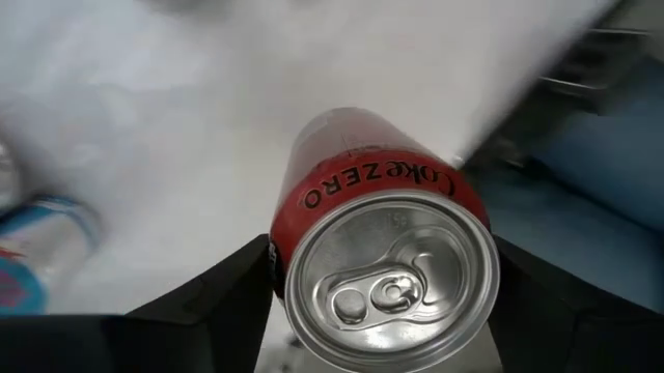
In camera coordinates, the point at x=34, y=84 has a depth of 18.8cm.
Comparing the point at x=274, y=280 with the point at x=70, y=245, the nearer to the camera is the point at x=274, y=280.
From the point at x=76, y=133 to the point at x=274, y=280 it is 18.7cm.
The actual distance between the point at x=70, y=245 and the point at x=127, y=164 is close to 5.7cm.
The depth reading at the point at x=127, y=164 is 21.5cm.
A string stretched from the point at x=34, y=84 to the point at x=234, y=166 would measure 11.8cm.
